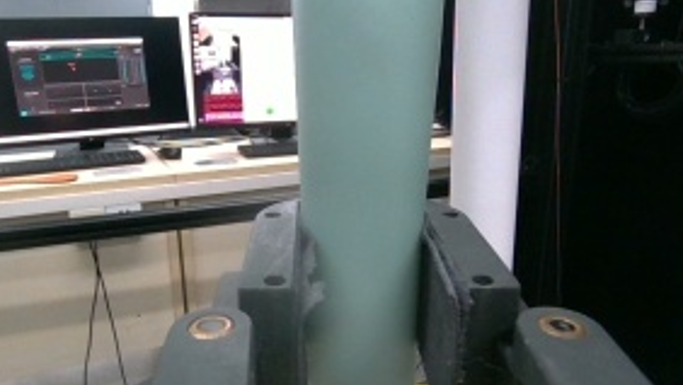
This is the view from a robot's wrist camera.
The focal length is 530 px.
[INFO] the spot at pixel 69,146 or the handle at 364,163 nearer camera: The handle at 364,163
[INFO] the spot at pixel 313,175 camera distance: 0.09 m
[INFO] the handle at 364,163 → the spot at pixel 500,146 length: 0.08 m
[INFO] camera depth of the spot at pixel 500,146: 0.15 m
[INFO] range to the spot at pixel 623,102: 1.40 m
